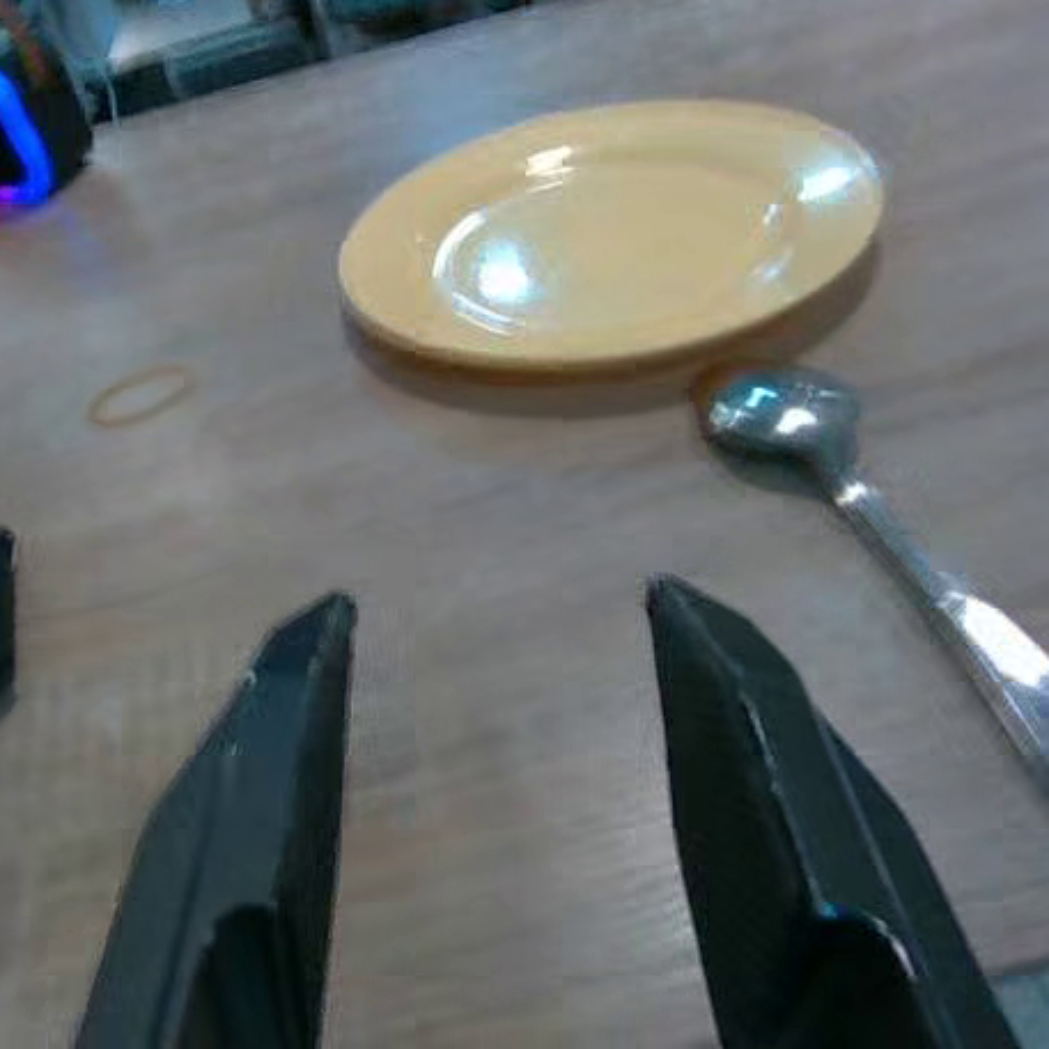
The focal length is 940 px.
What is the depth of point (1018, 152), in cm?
36.9
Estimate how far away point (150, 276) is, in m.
0.476
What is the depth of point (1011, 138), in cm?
37.8
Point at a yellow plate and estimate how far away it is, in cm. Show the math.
Pixel: (627, 232)
Endpoints: (341, 270), (881, 202)
Size in the image = √((881 - 341)² + (270 - 202)²) = 544 px
Actual size ≈ 20.9 cm
Distance from the camera = focal length × actual size / size in the image = 940 × 20.9 / 544 = 36.1 cm
